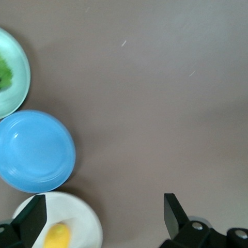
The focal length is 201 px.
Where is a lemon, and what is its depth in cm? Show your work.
Position in the image: (57, 235)
Endpoints: (46, 235), (70, 235)
Span in the image = 70 - 46 = 24 px
True span ~ 5.7 cm
Depth = focal length * true span / span in the image = 201 * 5.7 / 24 = 47.7 cm
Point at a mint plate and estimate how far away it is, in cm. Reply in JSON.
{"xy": [14, 98], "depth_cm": 43.9}
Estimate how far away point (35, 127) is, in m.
0.458
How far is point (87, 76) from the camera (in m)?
0.439
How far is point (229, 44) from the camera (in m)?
0.411
